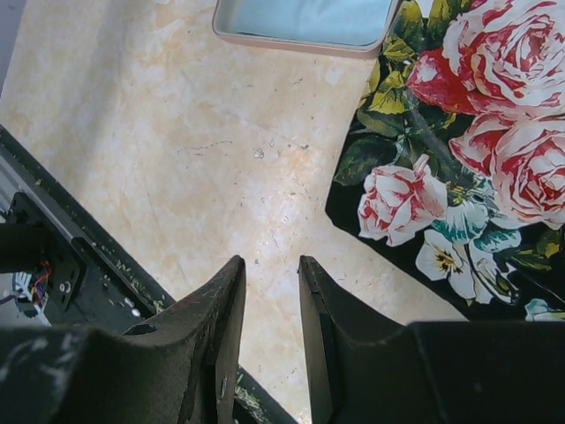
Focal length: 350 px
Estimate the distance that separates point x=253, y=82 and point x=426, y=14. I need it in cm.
approx. 15 centimeters
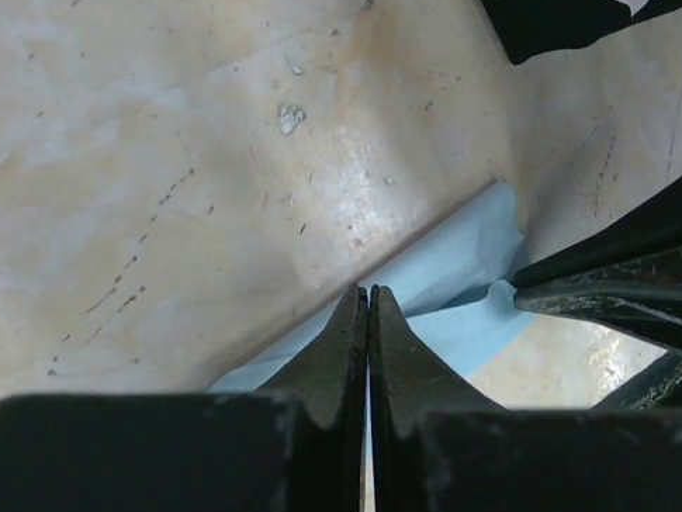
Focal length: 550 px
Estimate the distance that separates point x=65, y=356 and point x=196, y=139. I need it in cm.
approx. 7 centimeters
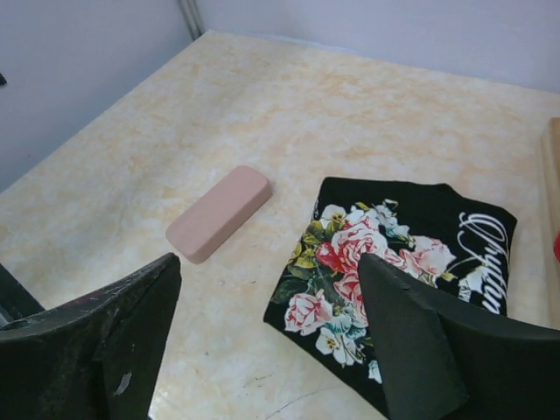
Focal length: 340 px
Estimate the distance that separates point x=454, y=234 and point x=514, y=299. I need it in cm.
approx. 9 centimeters
